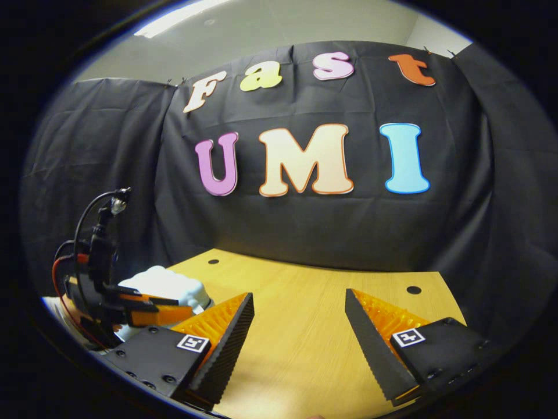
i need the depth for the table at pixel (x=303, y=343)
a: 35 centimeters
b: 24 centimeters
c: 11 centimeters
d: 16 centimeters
a
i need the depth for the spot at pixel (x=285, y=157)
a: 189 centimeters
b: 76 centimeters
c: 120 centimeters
b
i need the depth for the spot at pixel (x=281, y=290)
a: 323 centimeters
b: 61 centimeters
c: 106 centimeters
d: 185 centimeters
b
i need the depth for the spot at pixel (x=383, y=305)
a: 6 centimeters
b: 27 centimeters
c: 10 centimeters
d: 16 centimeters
c
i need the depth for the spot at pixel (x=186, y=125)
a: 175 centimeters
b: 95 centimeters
b
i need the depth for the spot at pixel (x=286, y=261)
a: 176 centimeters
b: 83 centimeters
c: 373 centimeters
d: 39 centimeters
b
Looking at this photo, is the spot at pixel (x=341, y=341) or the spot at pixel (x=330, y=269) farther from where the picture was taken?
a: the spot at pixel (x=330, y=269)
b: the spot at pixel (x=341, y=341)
a
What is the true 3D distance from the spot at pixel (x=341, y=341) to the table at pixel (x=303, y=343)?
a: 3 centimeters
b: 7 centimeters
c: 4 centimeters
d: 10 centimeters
d
